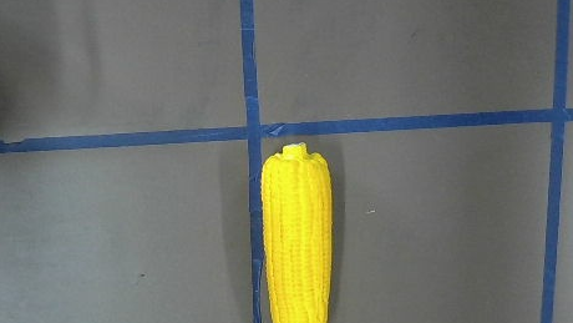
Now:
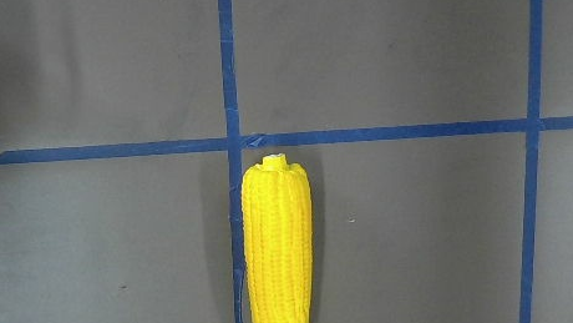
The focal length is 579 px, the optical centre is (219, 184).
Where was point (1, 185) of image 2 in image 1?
[22, 172]
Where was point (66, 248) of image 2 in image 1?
[86, 236]
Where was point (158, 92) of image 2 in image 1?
[178, 81]
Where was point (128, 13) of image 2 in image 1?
[149, 0]
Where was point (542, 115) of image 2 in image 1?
[568, 105]
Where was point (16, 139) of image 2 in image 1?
[37, 126]
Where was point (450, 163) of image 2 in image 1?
[473, 154]
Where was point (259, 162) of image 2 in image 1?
[279, 151]
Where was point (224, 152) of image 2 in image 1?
[244, 141]
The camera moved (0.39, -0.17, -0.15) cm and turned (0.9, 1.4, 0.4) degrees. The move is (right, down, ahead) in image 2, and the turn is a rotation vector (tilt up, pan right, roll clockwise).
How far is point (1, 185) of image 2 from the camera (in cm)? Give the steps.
Same point in image 1: (22, 172)
Lens distortion: small
With the camera's turn undone = (22, 172) rotated by (-0.9, -1.4, -0.4) degrees = (6, 182)
Shift in x = 6 - 1 = 5 px, too small to triangulate
Estimated depth ~ 43.8 cm
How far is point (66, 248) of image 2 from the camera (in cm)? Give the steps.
Same point in image 1: (86, 236)
Lens distortion: small
With the camera's turn undone = (86, 236) rotated by (-0.9, -1.4, -0.4) degrees = (71, 247)
Shift in x = 71 - 66 = 5 px, too small to triangulate
Estimated depth ~ 44.9 cm
